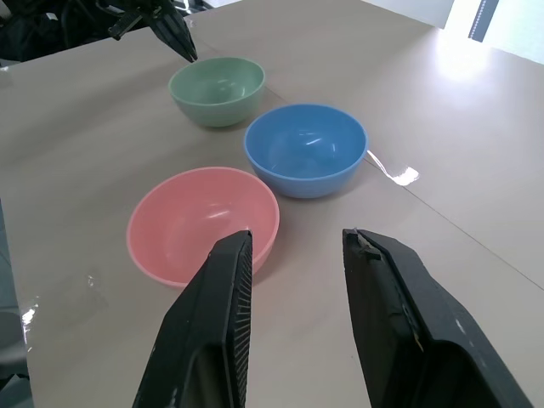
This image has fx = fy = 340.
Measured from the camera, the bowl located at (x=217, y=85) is 502 mm away.
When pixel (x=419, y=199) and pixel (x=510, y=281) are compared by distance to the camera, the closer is pixel (x=510, y=281).
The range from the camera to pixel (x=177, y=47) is 402 mm.
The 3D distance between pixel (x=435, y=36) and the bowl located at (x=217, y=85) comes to 440 mm.
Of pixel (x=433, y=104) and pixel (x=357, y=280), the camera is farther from pixel (x=433, y=104).
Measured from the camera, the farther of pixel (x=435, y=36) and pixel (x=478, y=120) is pixel (x=435, y=36).
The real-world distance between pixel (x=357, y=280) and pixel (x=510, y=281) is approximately 295 mm.
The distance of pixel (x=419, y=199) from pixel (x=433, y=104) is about 200 mm.
